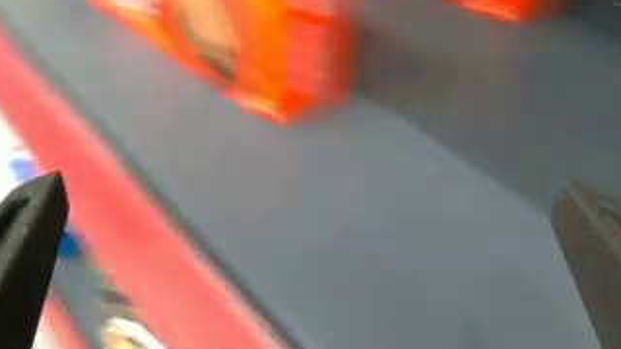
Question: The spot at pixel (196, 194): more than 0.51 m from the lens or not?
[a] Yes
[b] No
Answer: b

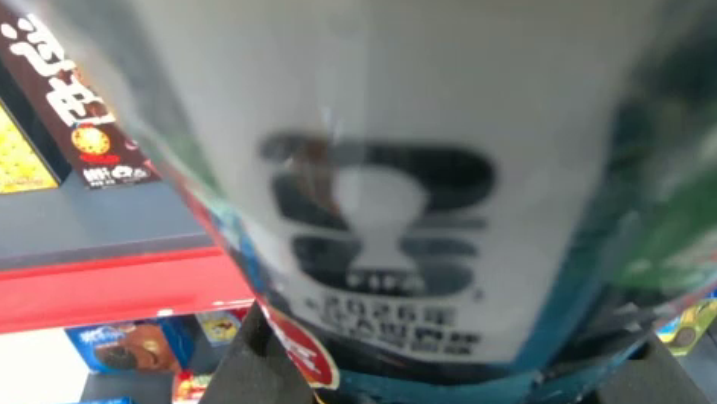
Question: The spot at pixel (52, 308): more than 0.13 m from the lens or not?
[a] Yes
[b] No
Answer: a

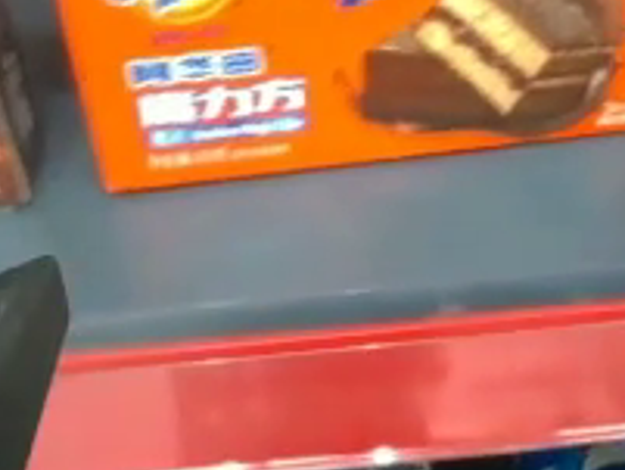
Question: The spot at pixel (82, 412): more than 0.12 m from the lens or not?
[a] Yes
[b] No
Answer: a

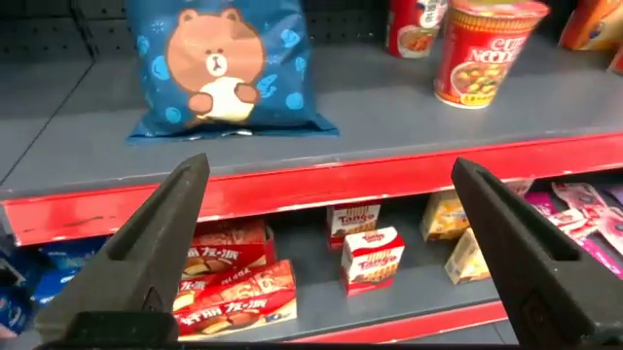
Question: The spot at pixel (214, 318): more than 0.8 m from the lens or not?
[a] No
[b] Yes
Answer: a

